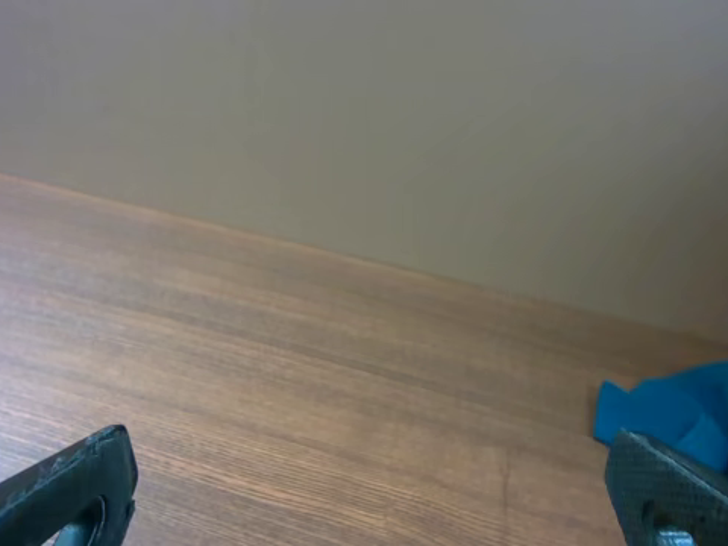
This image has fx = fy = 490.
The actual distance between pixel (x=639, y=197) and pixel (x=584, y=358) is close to 191 millimeters.
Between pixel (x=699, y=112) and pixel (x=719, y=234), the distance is 140 millimeters.
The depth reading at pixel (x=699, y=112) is 485 millimeters.
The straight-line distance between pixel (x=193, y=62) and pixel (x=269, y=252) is 234 millimeters.
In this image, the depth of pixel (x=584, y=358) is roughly 503 millimeters.
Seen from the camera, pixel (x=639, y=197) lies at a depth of 533 millimeters.
